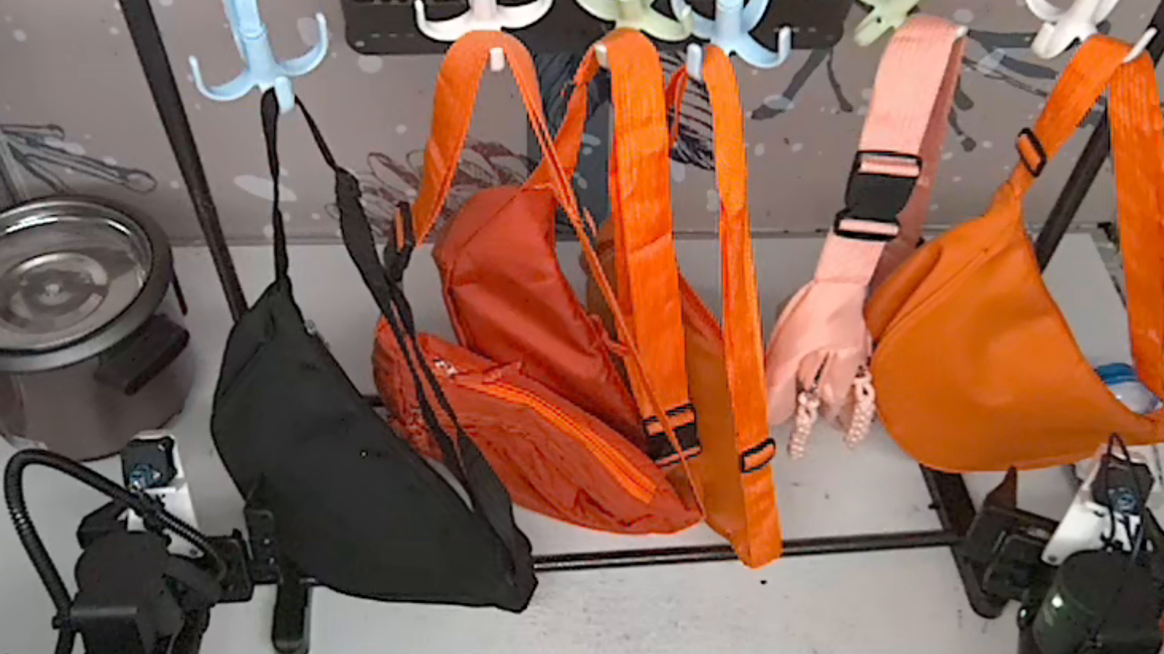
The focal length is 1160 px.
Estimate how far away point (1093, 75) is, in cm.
70.4
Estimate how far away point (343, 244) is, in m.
0.744
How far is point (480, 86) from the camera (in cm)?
69.0
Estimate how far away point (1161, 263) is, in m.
0.826
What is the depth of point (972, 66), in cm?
113.2
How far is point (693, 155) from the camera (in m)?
1.208
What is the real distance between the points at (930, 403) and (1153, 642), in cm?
27.9
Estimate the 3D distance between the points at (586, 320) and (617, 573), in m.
0.245
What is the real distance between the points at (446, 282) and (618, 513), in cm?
23.0
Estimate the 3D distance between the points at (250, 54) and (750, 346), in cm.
38.1
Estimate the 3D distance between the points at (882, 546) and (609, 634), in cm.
25.8
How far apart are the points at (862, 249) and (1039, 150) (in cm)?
12.7
